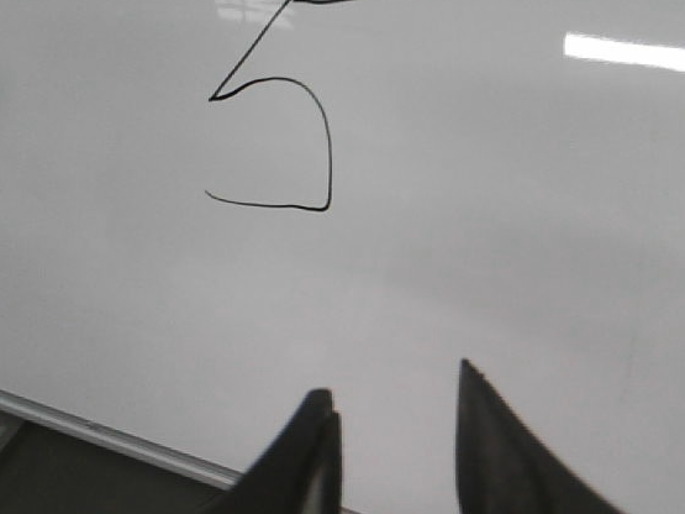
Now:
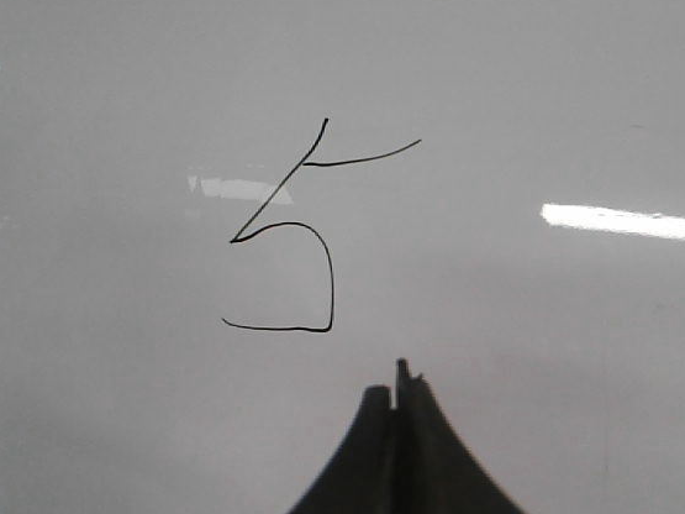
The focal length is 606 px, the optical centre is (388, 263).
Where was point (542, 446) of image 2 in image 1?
[564, 346]
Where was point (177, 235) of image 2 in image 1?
[146, 90]
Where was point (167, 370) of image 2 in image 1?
[149, 245]
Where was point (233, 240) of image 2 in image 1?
[213, 97]
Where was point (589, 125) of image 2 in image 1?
out of view
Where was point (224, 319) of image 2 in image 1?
[208, 192]
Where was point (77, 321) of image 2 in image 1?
[45, 188]
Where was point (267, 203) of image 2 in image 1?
[250, 52]
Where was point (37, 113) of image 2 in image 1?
out of view
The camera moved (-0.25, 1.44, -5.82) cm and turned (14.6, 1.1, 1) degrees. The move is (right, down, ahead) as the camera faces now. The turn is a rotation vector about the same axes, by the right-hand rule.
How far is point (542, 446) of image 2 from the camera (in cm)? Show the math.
In image 1: (564, 346)
Lens distortion: small
With the camera's turn undone = (564, 346) rotated by (-14.6, -1.1, -1) degrees = (566, 508)
Parallax in y = 508 - 446 = 62 px
Pixels from centre = 508 - 263 = 245 px
Depth = (focal length * move down - pixels from centre * move ahead) / parallax = (606 * 1.44 - 245 * (-5.82)) / 62 = (872.64 - (-1425.9)) / 62 = 2298.54 / 62 = 37.1 cm
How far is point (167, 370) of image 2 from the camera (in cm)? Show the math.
In image 1: (149, 245)
Lens distortion: small
With the camera's turn undone = (149, 245) rotated by (-14.6, -1.1, -1) degrees = (130, 407)
Parallax in x = 130 - 167 = -37 px
Pixels from centre = 130 - 388 = -258 px
Depth = (focal length * move right - pixels from centre * move ahead) / parallax = (606 * (-0.25) - (-258) * (-5.82)) / (-37) = (-151.5 - 1501.56) / (-37) = -1653.06 / (-37) = 44.7 cm
